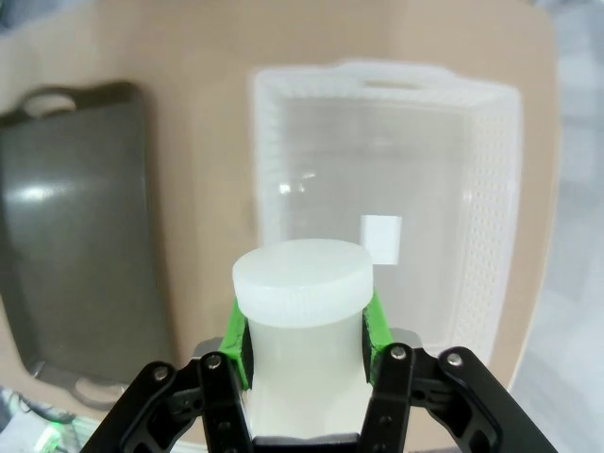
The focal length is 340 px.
which one closer to camera, the dark tray or the cap? cap
is the cap thinner than 30 mm across
True or false? false
